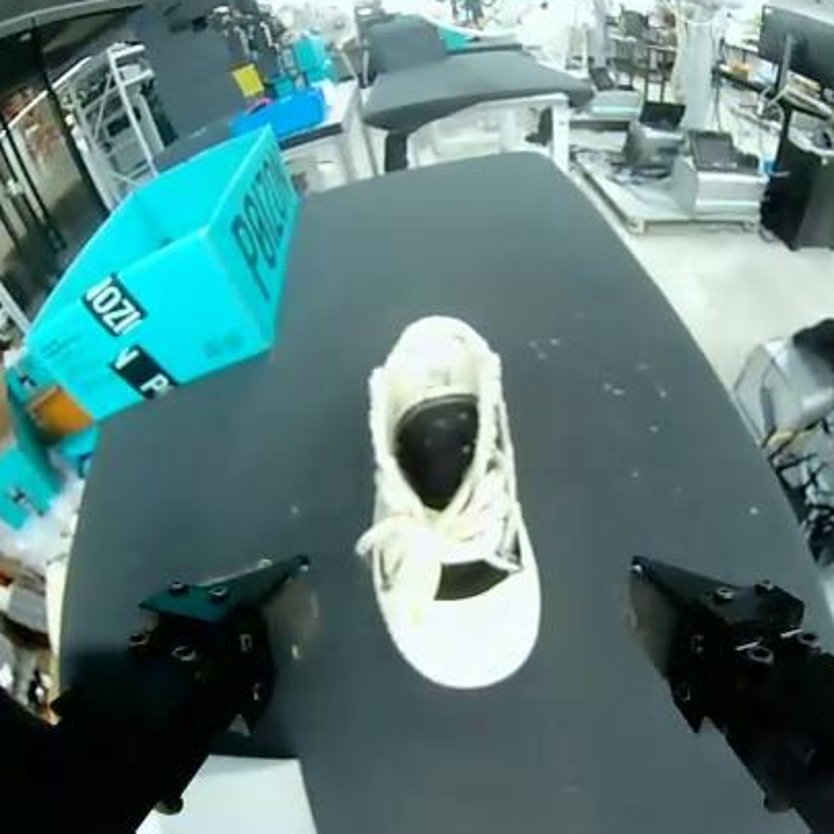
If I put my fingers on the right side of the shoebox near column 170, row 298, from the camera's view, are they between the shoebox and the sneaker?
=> yes
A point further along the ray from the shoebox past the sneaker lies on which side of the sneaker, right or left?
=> right
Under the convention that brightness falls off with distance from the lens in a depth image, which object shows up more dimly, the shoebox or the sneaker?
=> the shoebox
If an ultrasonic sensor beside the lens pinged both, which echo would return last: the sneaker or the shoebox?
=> the shoebox
